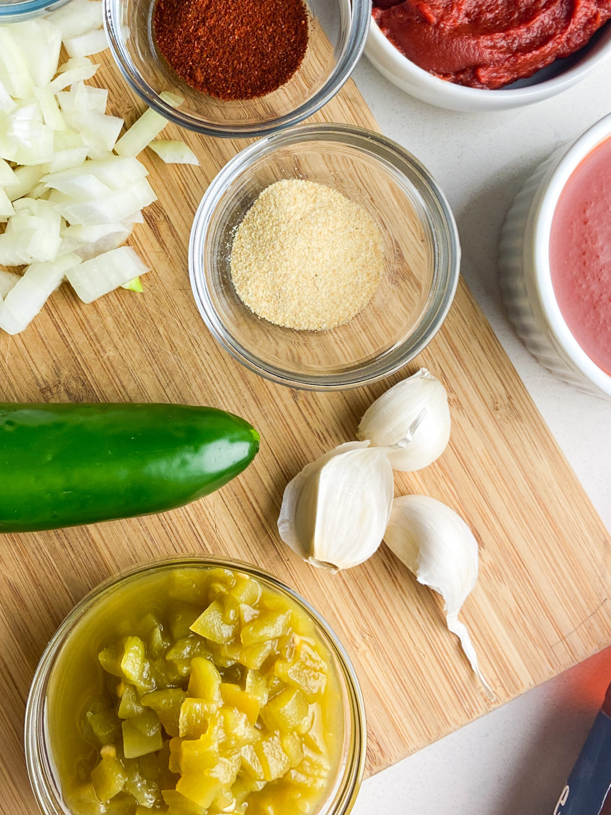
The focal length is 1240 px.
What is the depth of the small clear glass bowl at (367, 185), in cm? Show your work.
Edge pixels: (188, 256), (459, 256)
True span ≈ 7.8 cm
Apparent span = 459 − 188 = 271 px
Distance = focal length × true span / apparent span = 1240 × 7.8 / 271 = 35.7 cm
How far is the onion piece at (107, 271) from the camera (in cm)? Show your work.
Edge pixels: (73, 288), (140, 258)
True span ≈ 2.0 cm
Apparent span = √((140 − 73)² + (288 − 258)²) = 73 px
Distance = focal length × true span / apparent span = 1240 × 2.0 / 73 = 34.0 cm
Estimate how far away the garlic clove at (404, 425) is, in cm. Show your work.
Edge pixels: (360, 438), (428, 370)
True span ≈ 2.7 cm
Apparent span = √((428 − 360)² + (438 − 370)²) = 96 px
Distance = focal length × true span / apparent span = 1240 × 2.7 / 96 = 34.9 cm
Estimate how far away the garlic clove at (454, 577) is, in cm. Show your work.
Edge pixels: (384, 534), (494, 696)
True span ≈ 5.4 cm
Apparent span = √((494 − 384)² + (696 − 534)²) = 196 px
Distance = focal length × true span / apparent span = 1240 × 5.4 / 196 = 34.2 cm
